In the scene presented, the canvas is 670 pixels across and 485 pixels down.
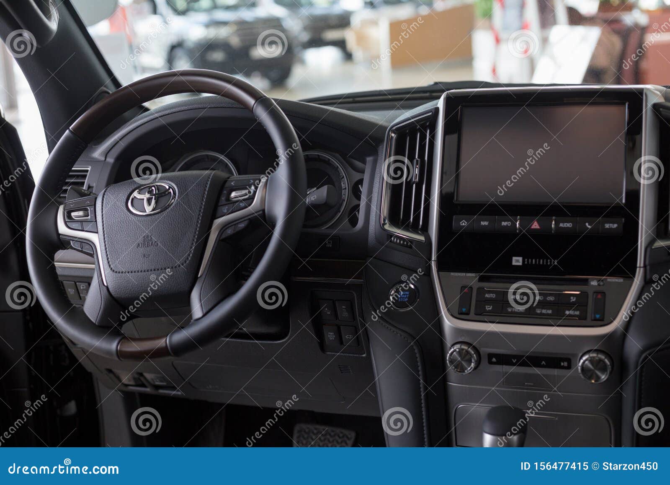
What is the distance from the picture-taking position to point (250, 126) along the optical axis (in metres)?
1.69

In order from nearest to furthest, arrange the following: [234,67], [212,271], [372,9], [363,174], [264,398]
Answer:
1. [212,271]
2. [363,174]
3. [264,398]
4. [234,67]
5. [372,9]

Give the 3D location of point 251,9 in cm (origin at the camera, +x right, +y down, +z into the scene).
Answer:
(-80, -224, 617)

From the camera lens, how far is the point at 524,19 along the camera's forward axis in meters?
2.57

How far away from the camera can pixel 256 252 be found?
1.52m

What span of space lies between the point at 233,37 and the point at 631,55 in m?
4.75

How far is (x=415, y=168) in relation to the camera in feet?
5.04

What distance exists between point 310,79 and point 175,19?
1.75 metres

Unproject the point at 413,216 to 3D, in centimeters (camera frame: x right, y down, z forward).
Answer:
(19, -6, 154)

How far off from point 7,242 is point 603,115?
169 cm

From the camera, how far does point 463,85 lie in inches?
73.0

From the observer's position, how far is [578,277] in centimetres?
141

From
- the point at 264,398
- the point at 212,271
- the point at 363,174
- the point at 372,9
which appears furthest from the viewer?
the point at 372,9

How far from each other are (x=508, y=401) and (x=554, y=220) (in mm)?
431

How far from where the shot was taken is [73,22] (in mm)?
1952

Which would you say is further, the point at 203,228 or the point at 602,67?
the point at 602,67

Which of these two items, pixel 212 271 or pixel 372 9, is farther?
pixel 372 9

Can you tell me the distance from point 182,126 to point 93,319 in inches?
23.2

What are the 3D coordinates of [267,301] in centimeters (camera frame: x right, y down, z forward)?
(-17, 14, 158)

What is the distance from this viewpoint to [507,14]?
318 centimetres

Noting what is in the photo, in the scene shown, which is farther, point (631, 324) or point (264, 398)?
point (264, 398)

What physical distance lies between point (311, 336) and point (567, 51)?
114 cm

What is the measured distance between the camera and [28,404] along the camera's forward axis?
205cm
